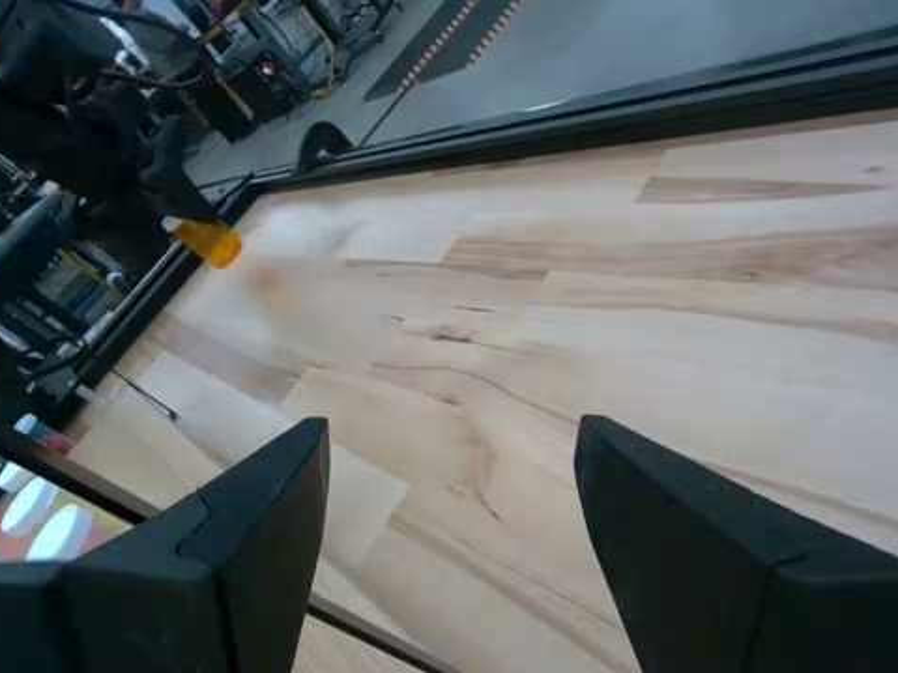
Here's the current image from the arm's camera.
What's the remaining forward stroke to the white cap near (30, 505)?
122 mm

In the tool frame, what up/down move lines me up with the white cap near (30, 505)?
Down: 103 mm

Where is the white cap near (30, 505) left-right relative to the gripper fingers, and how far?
Left: 169 mm

